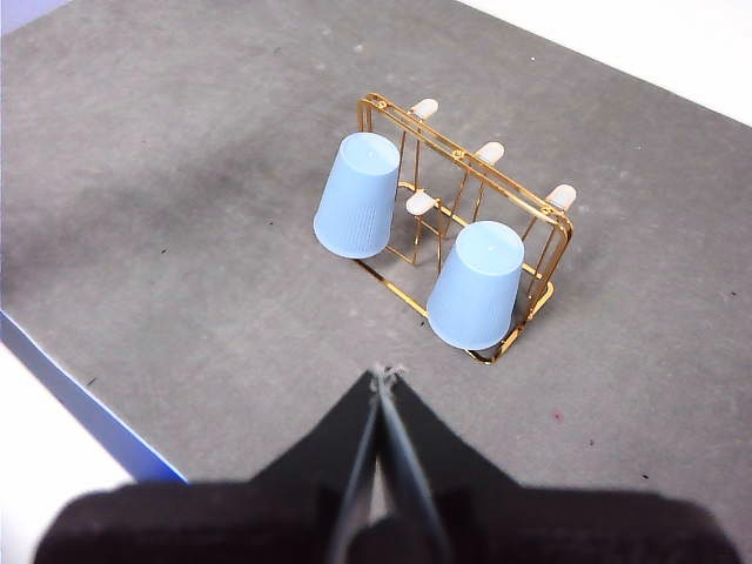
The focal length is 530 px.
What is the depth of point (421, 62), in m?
0.770
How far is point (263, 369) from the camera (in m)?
0.521
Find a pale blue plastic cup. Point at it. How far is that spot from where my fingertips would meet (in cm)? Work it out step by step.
Where the fingertips would meet: pixel (389, 407), depth ~ 12.3 cm
Pale blue plastic cup: pixel (356, 208), depth ~ 47.3 cm
Forward = object depth - fingertip depth = 47.3 - 12.3 = 35.0 cm
Right of the fingertips ~ -2.7 cm
Down from the fingertips ~ -9.4 cm
Distance = sqrt(forward**2 + right**2 + down**2) = sqrt(35.0**2 + (-2.7)**2 + (-9.4)**2) = 36.3 cm
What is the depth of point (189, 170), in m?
0.649
